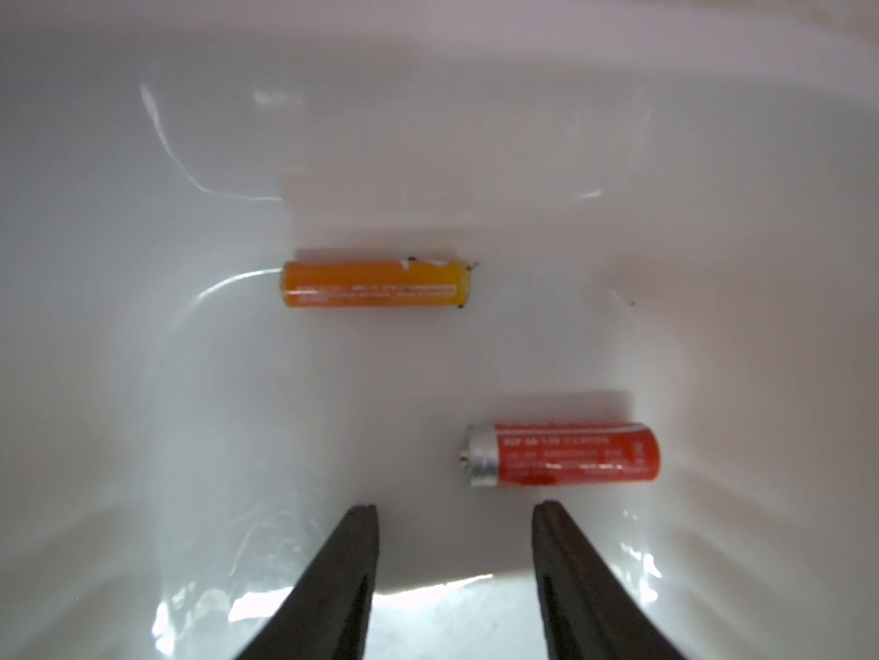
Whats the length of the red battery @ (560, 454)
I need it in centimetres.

approx. 5.1 centimeters

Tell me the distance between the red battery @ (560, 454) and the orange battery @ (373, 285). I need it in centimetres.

approx. 6.0 centimeters

